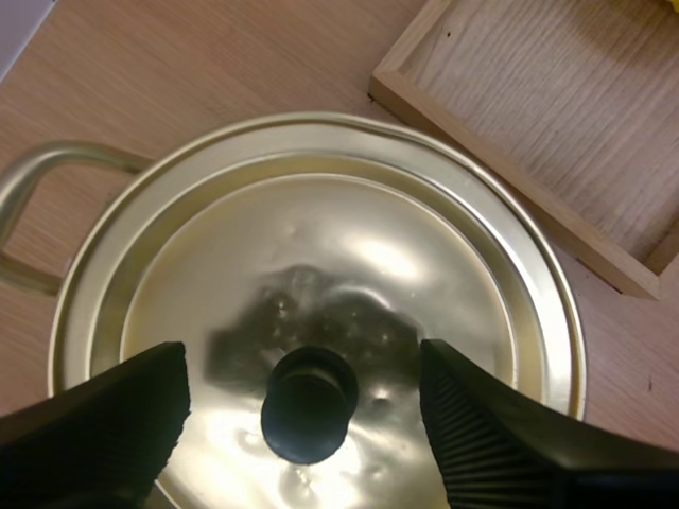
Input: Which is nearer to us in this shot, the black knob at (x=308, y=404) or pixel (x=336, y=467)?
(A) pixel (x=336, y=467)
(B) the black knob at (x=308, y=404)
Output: (B)
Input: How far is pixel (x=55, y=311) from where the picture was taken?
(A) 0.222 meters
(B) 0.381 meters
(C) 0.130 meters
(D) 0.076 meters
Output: (C)
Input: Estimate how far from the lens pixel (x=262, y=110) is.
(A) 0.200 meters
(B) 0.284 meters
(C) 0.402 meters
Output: (A)
